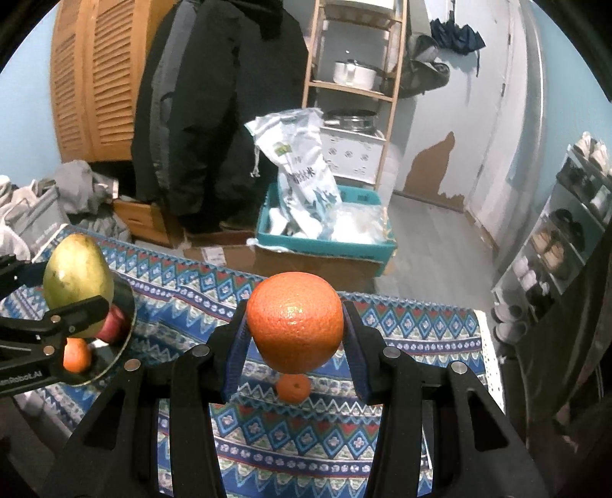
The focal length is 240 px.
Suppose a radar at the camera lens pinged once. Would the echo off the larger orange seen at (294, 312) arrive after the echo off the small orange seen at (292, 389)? no
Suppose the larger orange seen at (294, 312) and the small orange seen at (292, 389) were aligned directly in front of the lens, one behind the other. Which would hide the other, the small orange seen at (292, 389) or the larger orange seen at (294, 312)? the larger orange
